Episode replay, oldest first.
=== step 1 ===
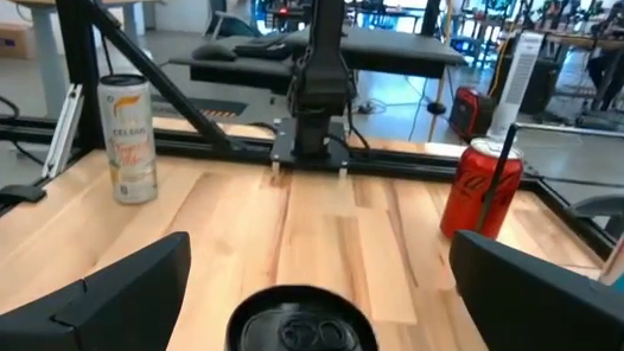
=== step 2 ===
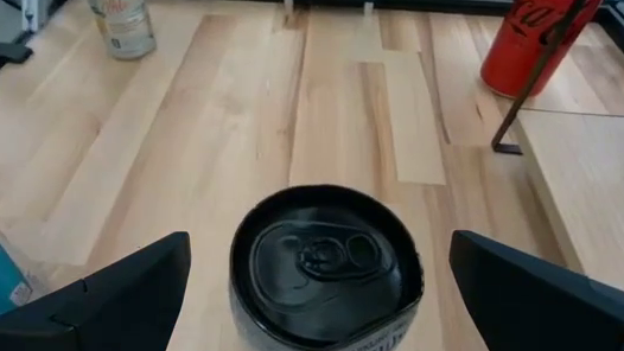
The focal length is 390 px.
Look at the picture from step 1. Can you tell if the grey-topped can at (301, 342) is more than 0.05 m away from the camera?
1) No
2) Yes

2

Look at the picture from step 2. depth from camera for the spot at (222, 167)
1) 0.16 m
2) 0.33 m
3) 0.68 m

2

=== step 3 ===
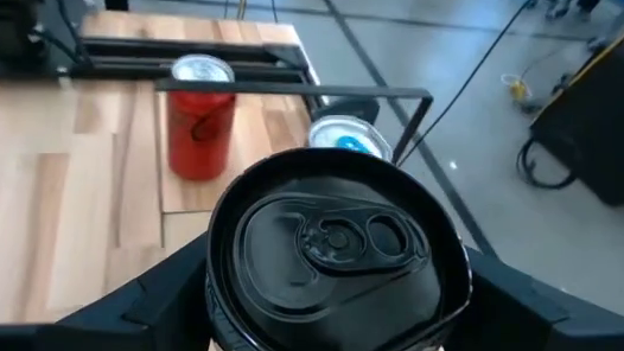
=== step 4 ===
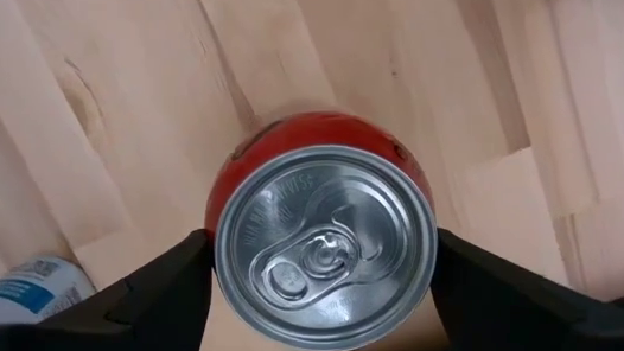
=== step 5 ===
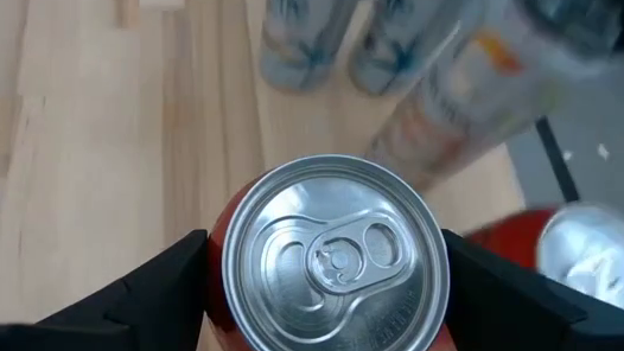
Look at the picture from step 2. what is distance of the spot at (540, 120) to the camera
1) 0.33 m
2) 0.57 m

1

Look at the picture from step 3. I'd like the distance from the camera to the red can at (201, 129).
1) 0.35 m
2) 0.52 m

1

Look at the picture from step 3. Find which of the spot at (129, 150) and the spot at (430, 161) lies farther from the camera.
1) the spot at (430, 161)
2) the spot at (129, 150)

1

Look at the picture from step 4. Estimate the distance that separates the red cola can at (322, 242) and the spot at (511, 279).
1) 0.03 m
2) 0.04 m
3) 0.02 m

2

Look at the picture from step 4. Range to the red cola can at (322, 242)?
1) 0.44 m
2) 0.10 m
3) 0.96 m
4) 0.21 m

2

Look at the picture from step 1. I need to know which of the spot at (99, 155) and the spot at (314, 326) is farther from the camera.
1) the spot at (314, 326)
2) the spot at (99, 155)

2

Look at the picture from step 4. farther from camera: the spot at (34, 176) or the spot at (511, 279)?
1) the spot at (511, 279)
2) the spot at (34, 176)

2

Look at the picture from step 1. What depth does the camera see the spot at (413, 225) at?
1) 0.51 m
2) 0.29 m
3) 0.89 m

1

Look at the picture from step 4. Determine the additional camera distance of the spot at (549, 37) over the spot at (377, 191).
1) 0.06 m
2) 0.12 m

2

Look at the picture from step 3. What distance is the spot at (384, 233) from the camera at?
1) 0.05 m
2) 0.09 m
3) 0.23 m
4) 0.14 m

2

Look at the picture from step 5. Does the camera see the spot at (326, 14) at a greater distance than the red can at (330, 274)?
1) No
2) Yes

2

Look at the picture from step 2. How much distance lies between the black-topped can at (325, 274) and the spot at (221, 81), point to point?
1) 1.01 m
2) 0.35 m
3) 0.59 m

2

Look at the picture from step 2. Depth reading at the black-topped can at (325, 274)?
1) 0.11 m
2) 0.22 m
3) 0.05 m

1

